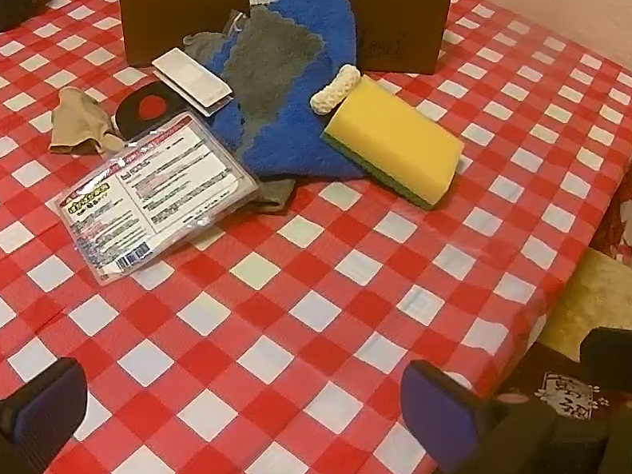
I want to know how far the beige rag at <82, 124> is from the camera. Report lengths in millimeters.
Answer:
508 millimeters
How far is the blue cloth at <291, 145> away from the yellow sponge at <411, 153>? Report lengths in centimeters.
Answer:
9.7 centimeters
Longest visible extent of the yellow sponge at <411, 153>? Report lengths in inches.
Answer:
4.3 inches
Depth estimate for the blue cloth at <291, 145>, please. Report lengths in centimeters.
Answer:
48.2 centimeters
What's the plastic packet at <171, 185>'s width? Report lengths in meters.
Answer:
0.140 meters
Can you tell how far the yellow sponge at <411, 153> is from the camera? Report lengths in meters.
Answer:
0.467 meters
